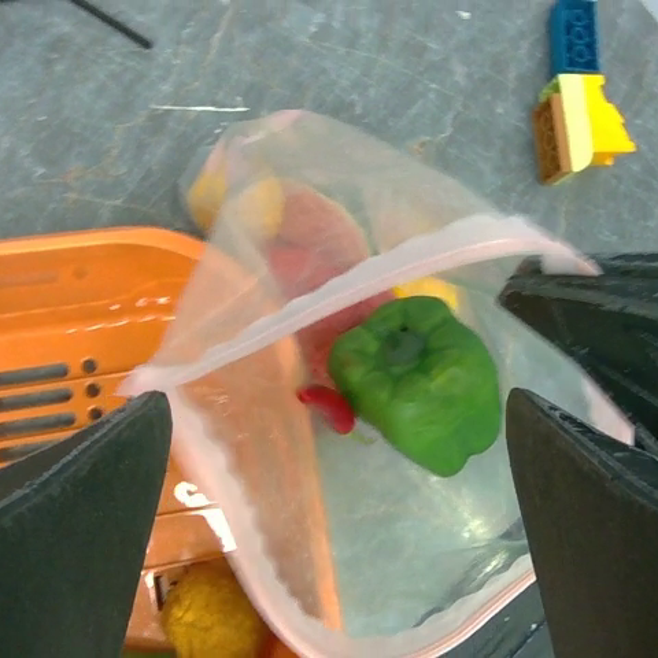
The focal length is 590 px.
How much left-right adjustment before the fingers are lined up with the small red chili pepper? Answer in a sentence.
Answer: The lateral offset of the small red chili pepper from the gripper fingertips is 0.7 cm to the left.
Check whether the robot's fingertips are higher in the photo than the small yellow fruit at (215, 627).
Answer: Yes.
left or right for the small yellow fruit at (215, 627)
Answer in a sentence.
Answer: Compared with the jaws, the small yellow fruit at (215, 627) is off to the left.
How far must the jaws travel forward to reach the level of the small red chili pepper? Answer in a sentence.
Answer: Along the gripper's pointing direction, the small red chili pepper lies ahead of the fingertips by 6.7 cm.
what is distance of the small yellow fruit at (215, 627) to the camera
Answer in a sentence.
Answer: In camera coordinates, the small yellow fruit at (215, 627) has a depth of 34.1 cm.
